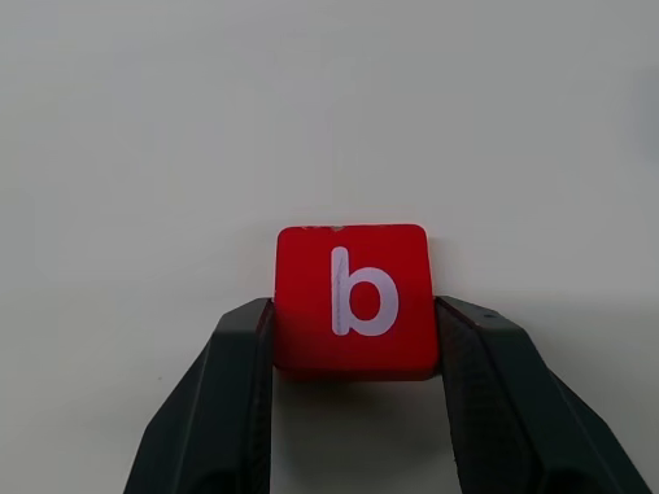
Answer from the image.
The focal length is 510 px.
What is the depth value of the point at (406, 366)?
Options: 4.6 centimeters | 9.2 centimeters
9.2 centimeters
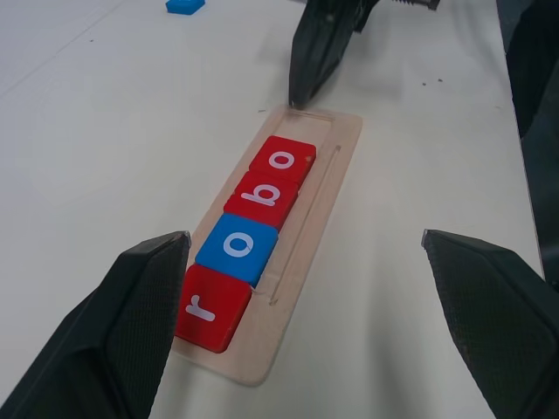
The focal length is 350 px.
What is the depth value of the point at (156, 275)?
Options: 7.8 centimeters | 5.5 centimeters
7.8 centimeters
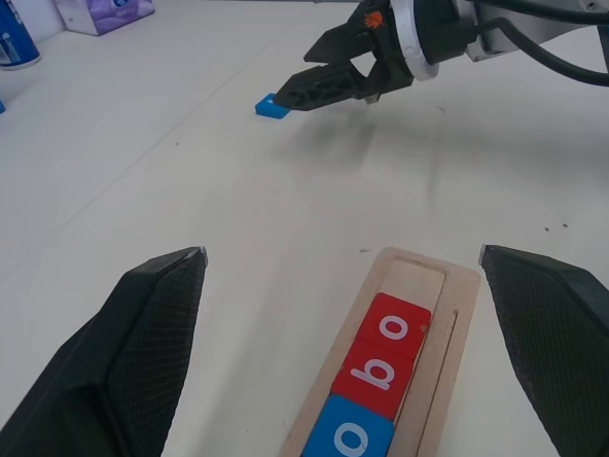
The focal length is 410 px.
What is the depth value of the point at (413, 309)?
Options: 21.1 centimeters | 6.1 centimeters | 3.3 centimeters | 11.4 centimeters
21.1 centimeters
